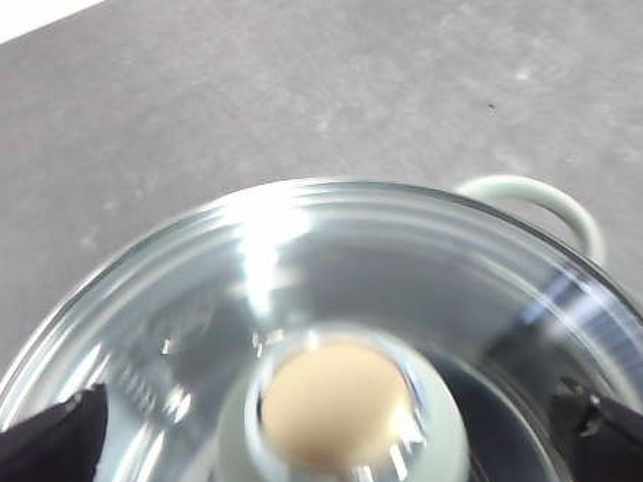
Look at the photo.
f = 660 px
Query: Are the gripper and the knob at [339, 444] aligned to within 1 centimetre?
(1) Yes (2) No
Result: 2
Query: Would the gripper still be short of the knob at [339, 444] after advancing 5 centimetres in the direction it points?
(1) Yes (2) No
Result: 2
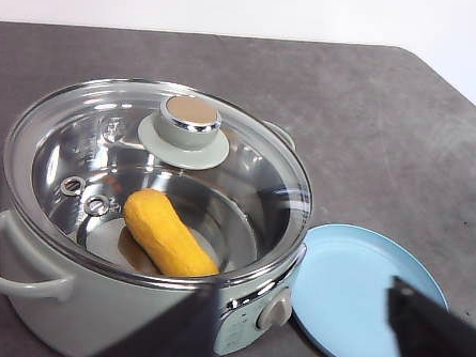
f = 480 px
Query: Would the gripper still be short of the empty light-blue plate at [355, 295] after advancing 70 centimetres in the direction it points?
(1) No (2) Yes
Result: 1
